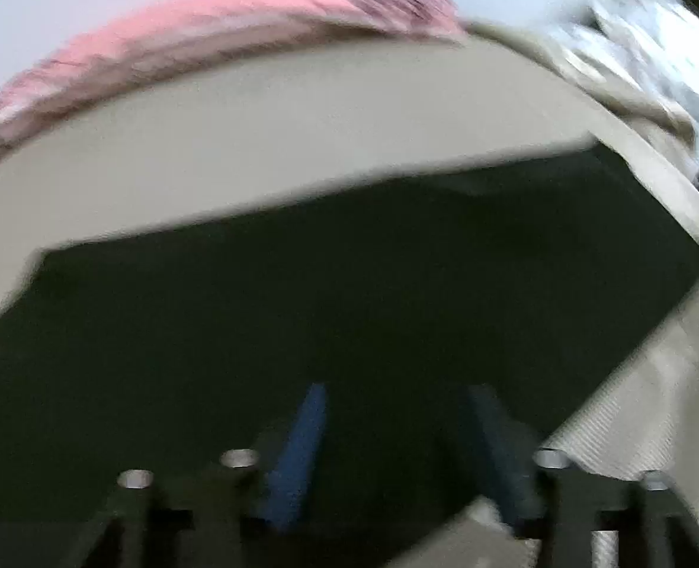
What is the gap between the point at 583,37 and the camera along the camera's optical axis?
581 mm

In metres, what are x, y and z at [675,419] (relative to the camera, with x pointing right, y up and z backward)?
(0.200, -0.085, -0.148)

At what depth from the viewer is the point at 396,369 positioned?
0.169 m

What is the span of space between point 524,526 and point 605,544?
4.85 inches

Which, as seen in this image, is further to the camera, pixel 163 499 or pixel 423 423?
pixel 423 423

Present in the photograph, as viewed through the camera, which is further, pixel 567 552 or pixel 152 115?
pixel 152 115

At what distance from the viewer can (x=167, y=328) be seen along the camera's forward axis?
6.79 inches

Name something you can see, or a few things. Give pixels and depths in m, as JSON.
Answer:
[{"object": "beige bed cover", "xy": [273, 130], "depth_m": 0.278}]

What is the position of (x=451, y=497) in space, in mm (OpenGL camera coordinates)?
(42, -93, -135)

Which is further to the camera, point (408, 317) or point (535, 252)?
point (535, 252)

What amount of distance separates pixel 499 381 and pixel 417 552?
0.301ft

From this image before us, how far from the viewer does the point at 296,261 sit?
20.1cm

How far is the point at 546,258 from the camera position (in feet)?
0.705

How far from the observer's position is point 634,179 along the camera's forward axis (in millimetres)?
289

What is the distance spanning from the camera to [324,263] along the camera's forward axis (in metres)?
0.201

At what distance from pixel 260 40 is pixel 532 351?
1.398 ft

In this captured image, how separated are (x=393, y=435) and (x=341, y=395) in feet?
0.096

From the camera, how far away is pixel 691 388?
16.0 centimetres
